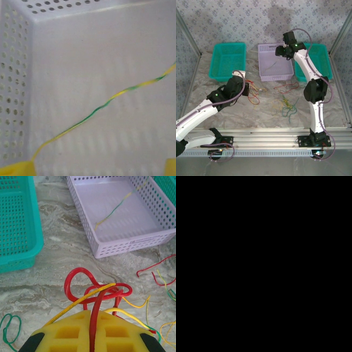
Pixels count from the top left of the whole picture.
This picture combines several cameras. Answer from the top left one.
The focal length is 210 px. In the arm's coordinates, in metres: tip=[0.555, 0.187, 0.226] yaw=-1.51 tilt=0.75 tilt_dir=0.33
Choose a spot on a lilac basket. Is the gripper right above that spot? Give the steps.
Lilac basket: pixel (16, 84)
Spot straight below the gripper: (135, 156)
Gap right in the image ~ -0.159 m
Gap up in the image ~ 0.102 m
Image right, in the arm's axes = (cos(yaw), sin(yaw)) = (cos(-1.51), sin(-1.51)) = (0.061, -0.998)
Image up, in the arm's axes = (-sin(yaw), cos(yaw)) = (0.998, 0.061)
Move = gap right * image right + gap up * image up = -0.159 * (0.061, -0.998) + 0.102 * (0.998, 0.061) = (0.092, 0.165) m
Target = tip + move = (0.555, 0.187) + (0.092, 0.165) = (0.647, 0.352) m
Length of the move = sqrt(0.092**2 + 0.165**2) = 0.189 m
Lined up (within 0.02 m)? 0.189 >= 0.02, so no
